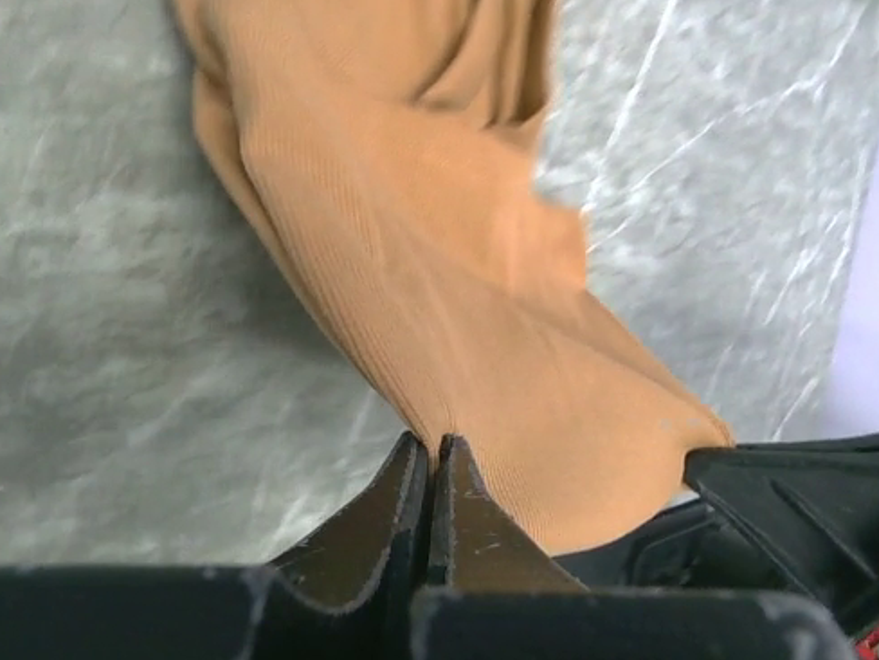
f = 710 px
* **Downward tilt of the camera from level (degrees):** 46
